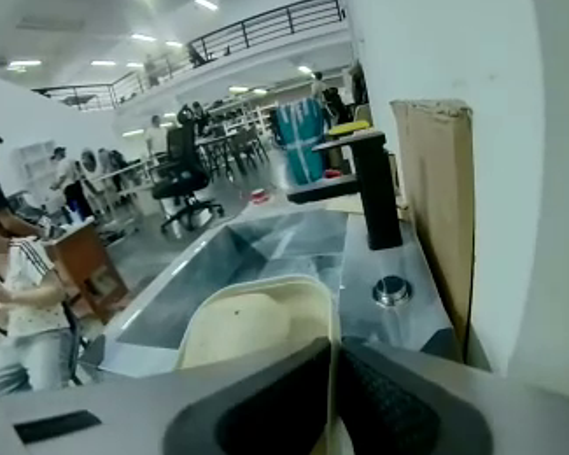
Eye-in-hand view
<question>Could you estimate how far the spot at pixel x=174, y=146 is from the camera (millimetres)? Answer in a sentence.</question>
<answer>The spot at pixel x=174, y=146 has a depth from the camera of 2738 mm.</answer>
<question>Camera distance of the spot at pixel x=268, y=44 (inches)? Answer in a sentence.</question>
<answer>The range from the camera to the spot at pixel x=268, y=44 is 212.4 in.</answer>
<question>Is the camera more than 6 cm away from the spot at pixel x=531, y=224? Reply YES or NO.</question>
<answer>YES</answer>
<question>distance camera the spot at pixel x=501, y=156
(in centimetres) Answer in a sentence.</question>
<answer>From the viewpoint of this photo, the spot at pixel x=501, y=156 is 13.1 cm away.</answer>
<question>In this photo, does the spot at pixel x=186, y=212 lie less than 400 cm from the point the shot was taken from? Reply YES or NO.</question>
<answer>YES</answer>
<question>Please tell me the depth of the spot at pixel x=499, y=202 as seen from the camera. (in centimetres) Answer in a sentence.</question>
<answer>The spot at pixel x=499, y=202 lies at roughly 14.7 cm from the camera.</answer>
